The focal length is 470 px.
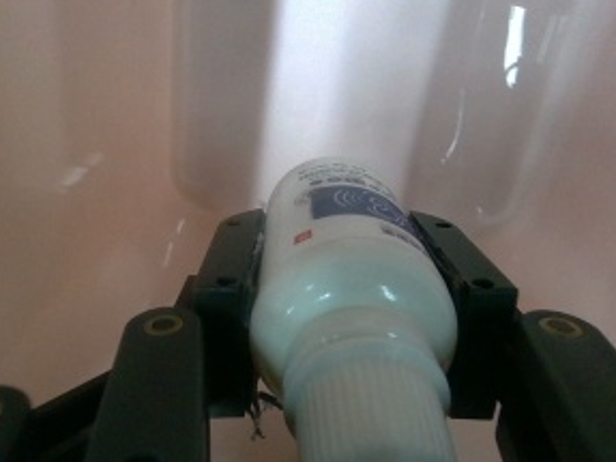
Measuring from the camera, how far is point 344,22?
160mm

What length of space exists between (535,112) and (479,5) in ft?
0.15

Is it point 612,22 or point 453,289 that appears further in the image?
point 612,22

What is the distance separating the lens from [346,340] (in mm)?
64

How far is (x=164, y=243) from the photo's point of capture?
18.3 centimetres

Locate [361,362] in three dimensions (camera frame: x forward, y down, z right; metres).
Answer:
(0.063, 0.017, 0.007)

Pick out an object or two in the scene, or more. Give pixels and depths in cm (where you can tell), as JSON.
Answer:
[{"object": "white bottle", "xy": [348, 295], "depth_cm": 7.1}, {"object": "pink box", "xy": [99, 134]}]

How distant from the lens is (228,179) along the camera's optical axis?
0.603 ft

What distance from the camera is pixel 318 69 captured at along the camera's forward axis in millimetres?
167

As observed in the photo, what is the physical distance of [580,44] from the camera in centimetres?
16.5

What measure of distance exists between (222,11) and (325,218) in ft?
0.36

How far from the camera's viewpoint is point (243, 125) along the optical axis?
0.17 meters

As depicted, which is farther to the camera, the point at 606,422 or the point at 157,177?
the point at 157,177

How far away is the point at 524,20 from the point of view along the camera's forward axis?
0.16m

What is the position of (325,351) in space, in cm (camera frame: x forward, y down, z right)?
(6.4, 1.6, 0.2)

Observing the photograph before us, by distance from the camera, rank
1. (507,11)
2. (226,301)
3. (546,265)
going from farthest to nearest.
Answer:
(546,265) > (507,11) > (226,301)

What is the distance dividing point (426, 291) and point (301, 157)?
116mm

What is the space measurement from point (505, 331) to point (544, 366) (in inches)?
0.51
